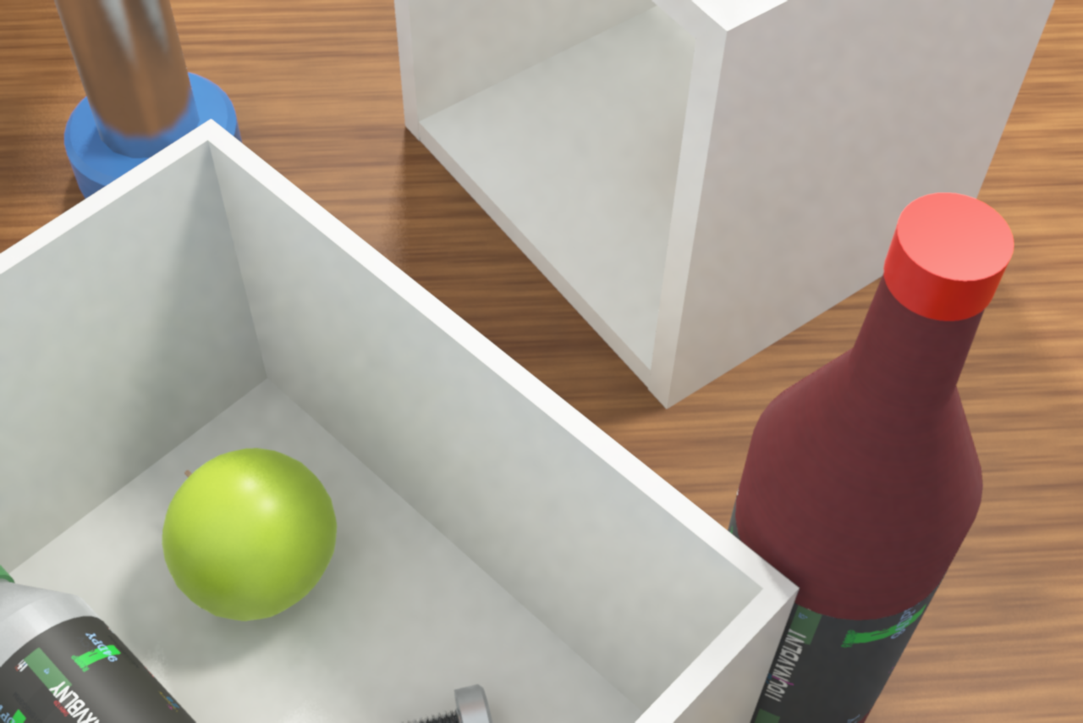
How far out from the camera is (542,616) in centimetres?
61.9

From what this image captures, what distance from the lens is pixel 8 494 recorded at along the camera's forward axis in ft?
1.971

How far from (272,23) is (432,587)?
15.57 inches

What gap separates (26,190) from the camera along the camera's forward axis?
772 mm

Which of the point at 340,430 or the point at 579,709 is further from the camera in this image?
the point at 340,430

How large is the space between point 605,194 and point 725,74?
24.3 cm

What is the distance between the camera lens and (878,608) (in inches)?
18.12

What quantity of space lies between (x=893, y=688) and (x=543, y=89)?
0.386m

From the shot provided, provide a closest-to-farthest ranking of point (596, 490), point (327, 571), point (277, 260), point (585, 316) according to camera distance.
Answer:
point (596, 490)
point (277, 260)
point (327, 571)
point (585, 316)

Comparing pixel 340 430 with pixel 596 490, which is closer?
pixel 596 490

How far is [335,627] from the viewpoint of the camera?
2.037 ft

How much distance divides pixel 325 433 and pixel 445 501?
91 mm

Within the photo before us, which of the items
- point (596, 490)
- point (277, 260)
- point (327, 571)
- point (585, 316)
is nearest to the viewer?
point (596, 490)

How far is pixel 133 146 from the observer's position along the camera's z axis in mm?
732

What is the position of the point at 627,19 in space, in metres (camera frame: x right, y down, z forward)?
(0.051, -0.204, 0.839)

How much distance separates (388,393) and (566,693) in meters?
0.151

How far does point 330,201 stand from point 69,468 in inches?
8.72

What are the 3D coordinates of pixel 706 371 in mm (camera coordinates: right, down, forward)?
(82, 5, 693)

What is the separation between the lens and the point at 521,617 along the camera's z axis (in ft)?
2.051

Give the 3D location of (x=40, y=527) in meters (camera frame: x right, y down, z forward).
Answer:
(-0.225, 0.074, 0.631)

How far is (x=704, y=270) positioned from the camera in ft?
2.021

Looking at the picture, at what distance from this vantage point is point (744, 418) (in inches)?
27.26

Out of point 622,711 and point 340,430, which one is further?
point 340,430
